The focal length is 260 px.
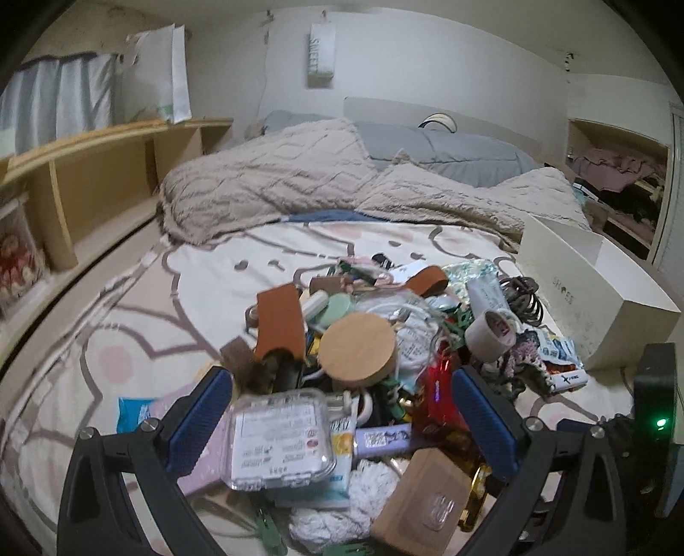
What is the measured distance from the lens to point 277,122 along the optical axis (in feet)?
2.563

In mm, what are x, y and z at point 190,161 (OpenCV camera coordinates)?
(-412, -365, 576)

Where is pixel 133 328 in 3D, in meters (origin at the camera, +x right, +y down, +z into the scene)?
(-0.258, 0.043, 0.253)

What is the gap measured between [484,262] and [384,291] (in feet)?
0.573

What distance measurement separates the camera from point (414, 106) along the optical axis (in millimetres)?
993

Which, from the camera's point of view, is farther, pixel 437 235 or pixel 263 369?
pixel 437 235

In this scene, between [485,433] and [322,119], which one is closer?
[485,433]

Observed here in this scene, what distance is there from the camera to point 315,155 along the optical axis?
692 mm

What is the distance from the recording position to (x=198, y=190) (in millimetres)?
493

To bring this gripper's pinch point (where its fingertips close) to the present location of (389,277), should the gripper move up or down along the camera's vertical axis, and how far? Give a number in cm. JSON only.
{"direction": "up", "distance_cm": 5.7}

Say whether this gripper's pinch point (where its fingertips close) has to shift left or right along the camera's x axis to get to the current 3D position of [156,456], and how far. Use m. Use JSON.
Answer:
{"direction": "left", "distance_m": 0.051}

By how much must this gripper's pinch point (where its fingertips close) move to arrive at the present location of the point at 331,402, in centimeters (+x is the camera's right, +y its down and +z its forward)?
(-0.6, 4.4, 4.9)

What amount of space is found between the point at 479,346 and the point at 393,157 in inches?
32.81

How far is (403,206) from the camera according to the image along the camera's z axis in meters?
0.589

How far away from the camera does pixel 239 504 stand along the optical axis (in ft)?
0.428

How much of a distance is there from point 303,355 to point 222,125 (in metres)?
1.362

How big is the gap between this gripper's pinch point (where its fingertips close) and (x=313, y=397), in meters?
0.055

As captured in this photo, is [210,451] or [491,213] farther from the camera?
[491,213]

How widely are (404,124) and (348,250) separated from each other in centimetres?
97.7

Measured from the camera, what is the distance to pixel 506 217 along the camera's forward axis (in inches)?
20.38

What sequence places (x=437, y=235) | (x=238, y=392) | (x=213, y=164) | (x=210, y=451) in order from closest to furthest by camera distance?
(x=210, y=451), (x=238, y=392), (x=437, y=235), (x=213, y=164)

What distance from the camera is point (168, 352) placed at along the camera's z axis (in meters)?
0.240

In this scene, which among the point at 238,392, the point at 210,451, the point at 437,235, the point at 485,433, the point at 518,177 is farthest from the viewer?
the point at 518,177

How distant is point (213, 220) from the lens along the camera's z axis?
0.488 m

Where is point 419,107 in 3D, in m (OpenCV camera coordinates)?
(0.388, -0.901, 0.994)

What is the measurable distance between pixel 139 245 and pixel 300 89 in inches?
40.31

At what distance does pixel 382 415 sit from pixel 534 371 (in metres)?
0.183
